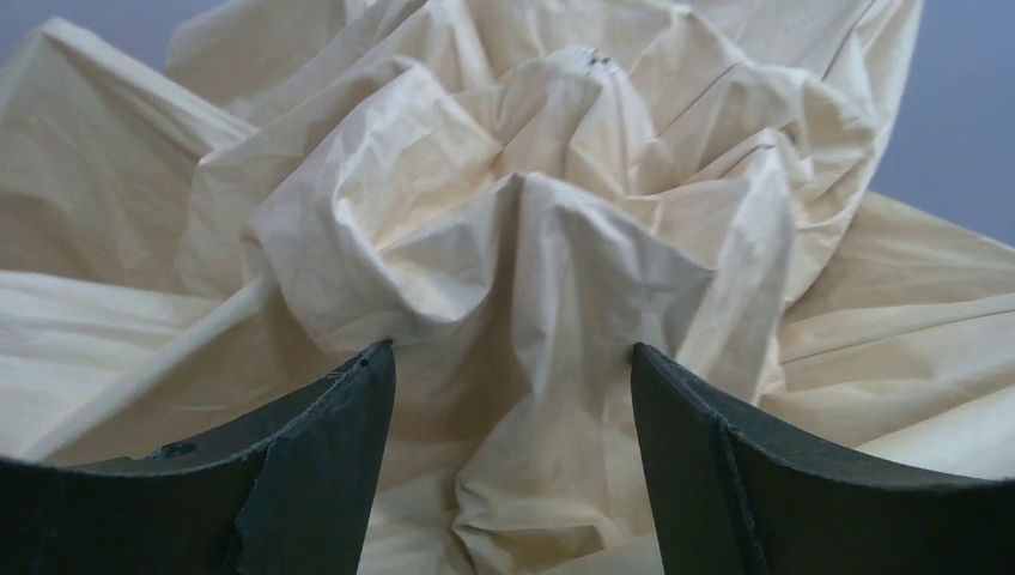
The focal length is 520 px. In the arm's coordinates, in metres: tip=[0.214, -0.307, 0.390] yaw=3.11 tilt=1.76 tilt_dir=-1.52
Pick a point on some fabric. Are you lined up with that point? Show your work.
Fabric: pixel (523, 185)
Going straight down, the gripper lands at: (511, 353)
Offset right in the image ≈ -0.014 m (as if seen from straight overhead; perspective puts the point's pixel right of the landing spot)
Offset up in the image ≈ 0.018 m
Image right, in the arm's axes = (cos(yaw), sin(yaw)) = (cos(3.11), sin(3.11)) = (-1.000, 0.032)
Image up, in the arm's axes = (-sin(yaw), cos(yaw)) = (-0.032, -1.000)
Move = offset right × image right + offset up × image up = -0.014 × (-1.000, 0.032) + 0.018 × (-0.032, -1.000) = (0.013, -0.018) m
New position = tip + move = (0.214, -0.307) + (0.013, -0.018) = (0.227, -0.325) m
Distance to move = √(0.013² + (-0.018)²) = 0.022 m
Lined up (within 0.02 m)? 0.022 ≥ 0.02, so no
